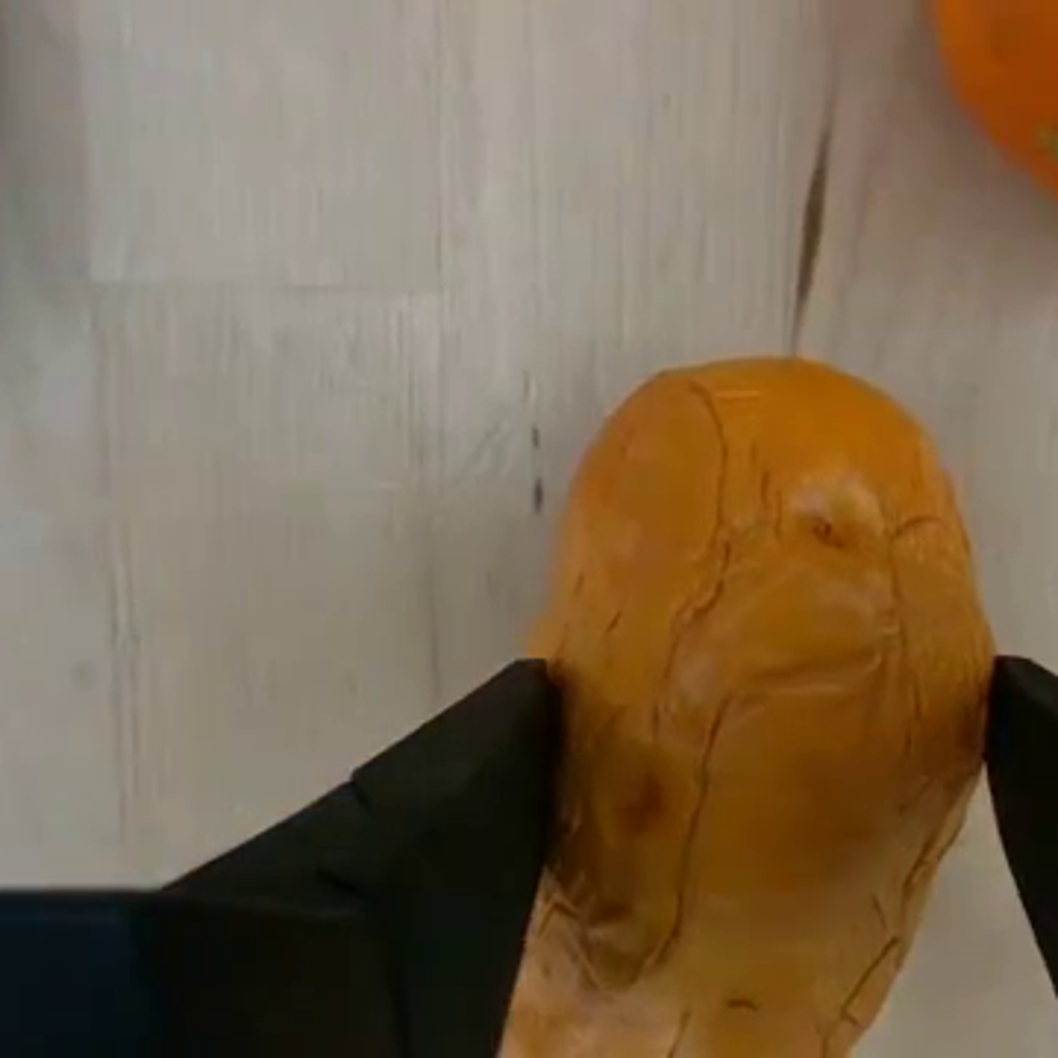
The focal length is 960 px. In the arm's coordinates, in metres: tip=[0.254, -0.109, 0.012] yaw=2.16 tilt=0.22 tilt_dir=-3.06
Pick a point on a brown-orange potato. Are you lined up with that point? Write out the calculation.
Brown-orange potato: pixel (762, 692)
Spot straight below the gripper: (752, 704)
Offset right in the picture ~ -0.003 m
Offset up in the picture ~ 0.009 m
Picture right, in the arm's axes = (cos(yaw), sin(yaw)) = (cos(2.16), sin(2.16)) = (-0.556, 0.831)
Picture up, in the arm's axes = (-sin(yaw), cos(yaw)) = (-0.831, -0.556)
Move = offset right * picture right + offset up * picture up = -0.003 * (-0.556, 0.831) + 0.009 * (-0.831, -0.556) = (-0.006, -0.007) m
Goal = tip + move = (0.254, -0.109) + (-0.006, -0.007) = (0.248, -0.116) m
Length of the move = sqrt((-0.006)**2 + (-0.007)**2) = 0.009 m
Lined up (within 0.02 m)? 0.009 < 0.02, so yes
